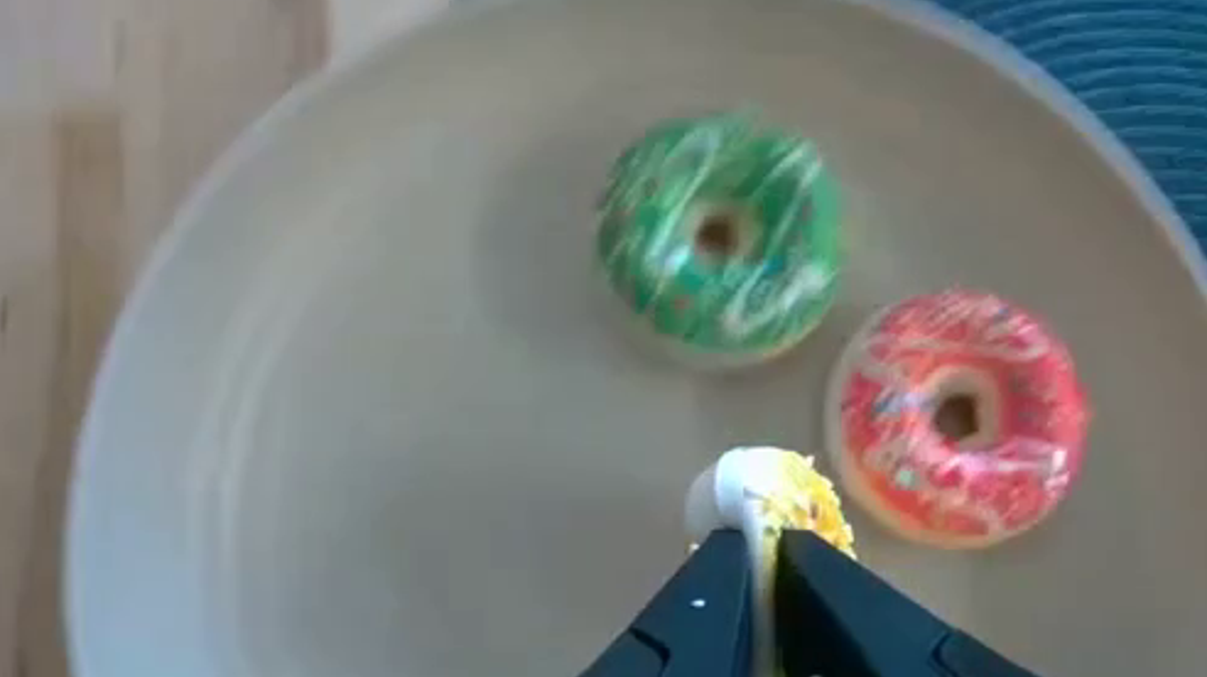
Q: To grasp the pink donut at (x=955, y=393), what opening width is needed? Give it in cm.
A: ~4.7 centimetres
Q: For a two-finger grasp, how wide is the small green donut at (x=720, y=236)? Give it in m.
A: ~0.045 metres
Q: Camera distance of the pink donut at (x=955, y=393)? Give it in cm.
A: ~15.1 centimetres
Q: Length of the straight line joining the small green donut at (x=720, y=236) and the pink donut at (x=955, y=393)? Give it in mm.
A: ~54 millimetres
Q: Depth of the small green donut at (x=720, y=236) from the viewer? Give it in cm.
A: ~15.2 centimetres
